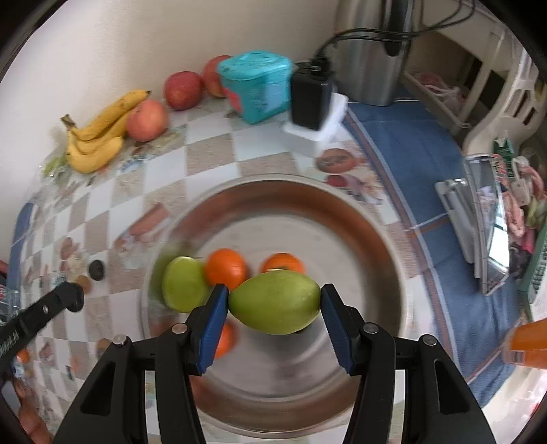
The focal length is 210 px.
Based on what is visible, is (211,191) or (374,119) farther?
(374,119)

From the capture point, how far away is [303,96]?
0.171 meters

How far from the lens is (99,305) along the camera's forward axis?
19.2 centimetres

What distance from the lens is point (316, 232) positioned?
0.197m

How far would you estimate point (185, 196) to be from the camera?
228 mm

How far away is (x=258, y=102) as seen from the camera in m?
0.227

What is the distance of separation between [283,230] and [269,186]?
4.4 centimetres

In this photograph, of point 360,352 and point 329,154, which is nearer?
point 360,352

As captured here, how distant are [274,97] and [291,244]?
0.192 m

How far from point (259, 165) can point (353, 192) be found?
0.361 ft

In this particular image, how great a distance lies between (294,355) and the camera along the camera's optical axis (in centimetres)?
16.3

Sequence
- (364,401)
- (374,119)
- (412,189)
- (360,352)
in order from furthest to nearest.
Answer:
1. (374,119)
2. (412,189)
3. (360,352)
4. (364,401)

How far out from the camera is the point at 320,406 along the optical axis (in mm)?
132

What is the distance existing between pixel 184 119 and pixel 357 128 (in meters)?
0.271

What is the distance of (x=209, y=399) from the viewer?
0.136 metres

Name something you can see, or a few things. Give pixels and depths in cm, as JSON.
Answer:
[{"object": "green fruit", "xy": [275, 302], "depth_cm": 9.7}]

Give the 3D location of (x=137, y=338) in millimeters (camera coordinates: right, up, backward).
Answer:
(-150, -115, -176)

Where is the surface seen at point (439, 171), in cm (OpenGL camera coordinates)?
(23.3, 8.8, -21.4)
